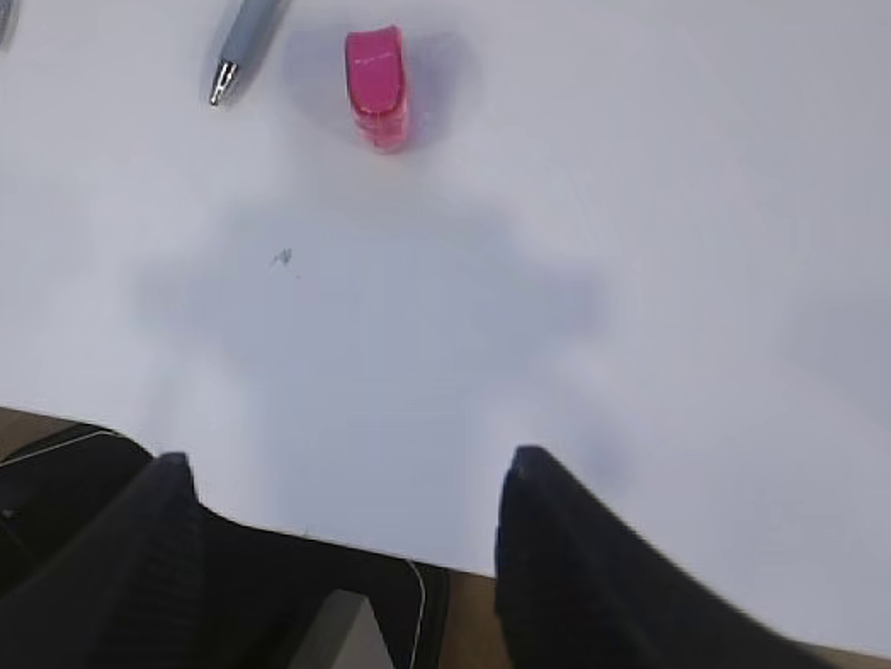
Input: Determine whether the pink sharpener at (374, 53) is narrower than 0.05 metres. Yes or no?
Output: Yes.
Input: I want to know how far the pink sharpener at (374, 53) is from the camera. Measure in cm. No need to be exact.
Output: 28 centimetres.
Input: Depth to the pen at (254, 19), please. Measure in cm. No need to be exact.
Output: 31 centimetres.
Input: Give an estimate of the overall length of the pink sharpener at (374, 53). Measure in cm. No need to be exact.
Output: 4 centimetres.
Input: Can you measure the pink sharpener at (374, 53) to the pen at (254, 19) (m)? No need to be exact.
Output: 0.06 metres.
